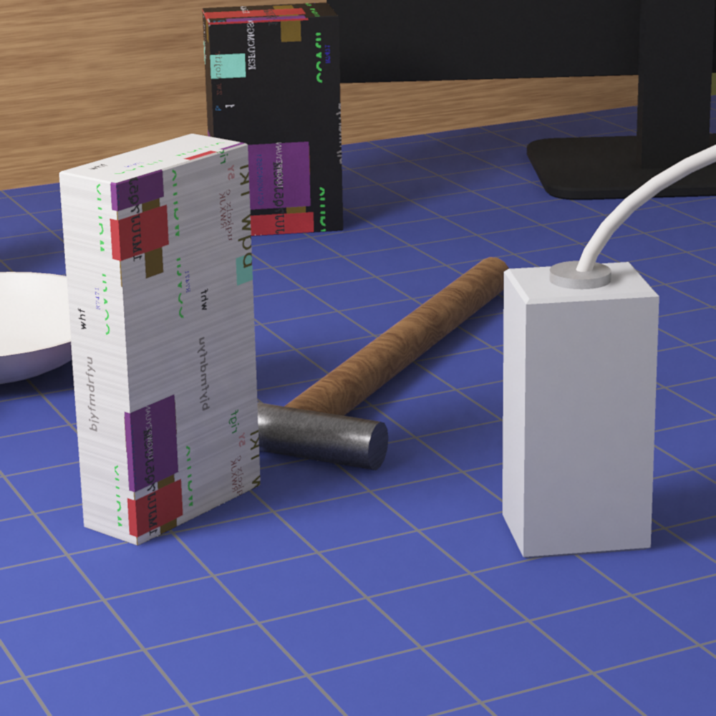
[request] Camera distance of the box at (280, 109)?
[reply] Approx. 150.1 cm.
[request] From the camera, how far is the point at (318, 662)?
[reply] Approx. 90.3 cm.
[request] How far is it from the hammer at (367, 372) over to the box at (280, 109)?
[reply] Approx. 37.1 cm.
[request] In terms of depth, which comes first from the camera: the point at (166, 523) or the hammer at (367, 372)?
[reply] The point at (166, 523).
[request] How much is the distance from the point at (267, 392) to the point at (166, 523)?
[reply] Approx. 20.3 cm.
